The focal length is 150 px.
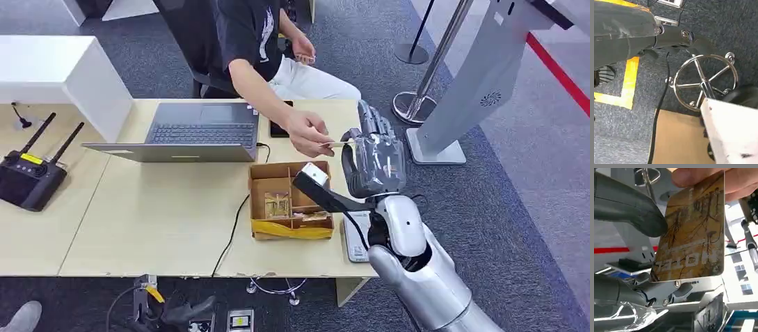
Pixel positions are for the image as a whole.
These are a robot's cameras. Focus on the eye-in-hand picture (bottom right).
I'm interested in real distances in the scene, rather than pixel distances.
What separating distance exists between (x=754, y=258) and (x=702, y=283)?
3880 millimetres

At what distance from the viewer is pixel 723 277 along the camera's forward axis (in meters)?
5.99

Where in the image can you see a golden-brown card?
(691, 236)

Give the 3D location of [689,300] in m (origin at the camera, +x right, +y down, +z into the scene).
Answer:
(0.515, 1.924, 5.688)

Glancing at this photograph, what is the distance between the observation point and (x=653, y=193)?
1.58m

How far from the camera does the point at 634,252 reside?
3.827 ft

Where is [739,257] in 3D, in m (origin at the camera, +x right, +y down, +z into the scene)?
(2.350, 0.288, 5.735)

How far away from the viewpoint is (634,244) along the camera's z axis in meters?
1.18

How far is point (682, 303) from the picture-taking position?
19.191 ft

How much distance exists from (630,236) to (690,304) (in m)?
5.09

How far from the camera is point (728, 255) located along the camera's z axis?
232.81 inches

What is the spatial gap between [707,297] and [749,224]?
13.341ft

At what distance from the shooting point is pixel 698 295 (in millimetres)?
5518
